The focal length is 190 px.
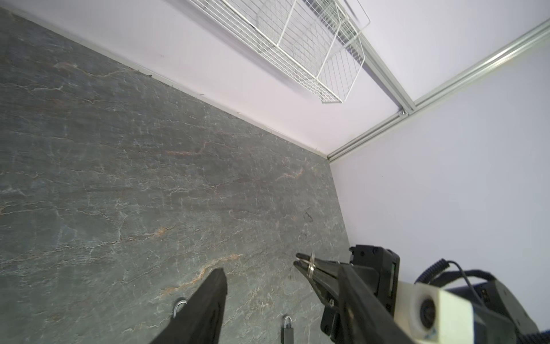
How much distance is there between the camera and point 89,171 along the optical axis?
13.46 inches

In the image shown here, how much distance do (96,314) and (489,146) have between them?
996mm

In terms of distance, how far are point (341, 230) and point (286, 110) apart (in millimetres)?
500

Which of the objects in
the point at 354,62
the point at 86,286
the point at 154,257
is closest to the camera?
the point at 86,286

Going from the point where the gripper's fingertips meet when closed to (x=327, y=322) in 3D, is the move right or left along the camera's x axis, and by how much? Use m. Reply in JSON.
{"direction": "right", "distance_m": 0.055}

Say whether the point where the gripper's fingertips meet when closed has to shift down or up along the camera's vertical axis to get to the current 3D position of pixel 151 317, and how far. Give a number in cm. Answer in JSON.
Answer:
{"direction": "down", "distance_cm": 17.8}

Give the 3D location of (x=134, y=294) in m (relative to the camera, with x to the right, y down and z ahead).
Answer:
(-0.236, 0.192, 0.317)

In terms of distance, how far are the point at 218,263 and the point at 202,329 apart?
1.297 ft

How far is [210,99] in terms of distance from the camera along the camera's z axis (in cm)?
60.2

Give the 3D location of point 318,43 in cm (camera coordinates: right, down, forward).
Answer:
(10.4, -30.7, 50.2)

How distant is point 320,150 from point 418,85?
0.441 meters

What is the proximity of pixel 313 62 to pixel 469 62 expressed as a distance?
0.514 metres

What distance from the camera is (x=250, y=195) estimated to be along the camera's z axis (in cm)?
55.5

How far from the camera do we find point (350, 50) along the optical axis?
1.724 feet

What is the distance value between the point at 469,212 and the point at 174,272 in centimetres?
81.6

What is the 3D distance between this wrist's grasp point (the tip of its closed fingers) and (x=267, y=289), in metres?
0.443

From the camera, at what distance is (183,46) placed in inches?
19.01

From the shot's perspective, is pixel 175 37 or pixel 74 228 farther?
pixel 175 37

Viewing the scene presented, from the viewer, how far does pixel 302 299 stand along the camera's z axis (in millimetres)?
529

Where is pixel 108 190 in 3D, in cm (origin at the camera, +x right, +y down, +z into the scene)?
(-30.8, 3.5, 34.9)

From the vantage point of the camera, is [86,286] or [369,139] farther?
[369,139]

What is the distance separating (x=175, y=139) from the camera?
473 millimetres

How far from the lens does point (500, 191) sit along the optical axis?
0.555m

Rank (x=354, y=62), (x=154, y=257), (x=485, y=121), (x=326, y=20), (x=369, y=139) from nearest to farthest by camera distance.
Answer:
(x=154, y=257) → (x=326, y=20) → (x=354, y=62) → (x=485, y=121) → (x=369, y=139)

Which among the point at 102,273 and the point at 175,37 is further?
the point at 175,37

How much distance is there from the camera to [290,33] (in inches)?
18.67

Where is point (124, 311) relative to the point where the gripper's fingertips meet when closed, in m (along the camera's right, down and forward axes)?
(-0.241, 0.157, 0.208)
